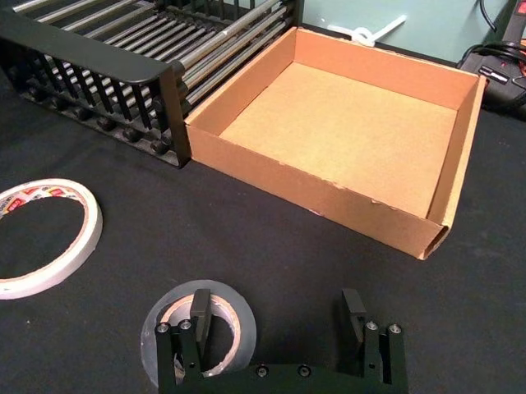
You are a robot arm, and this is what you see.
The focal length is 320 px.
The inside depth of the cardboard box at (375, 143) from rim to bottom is 1.5in.
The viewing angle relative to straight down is 40 deg.
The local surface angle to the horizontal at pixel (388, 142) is 0 deg.
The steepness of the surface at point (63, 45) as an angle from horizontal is 2 deg.
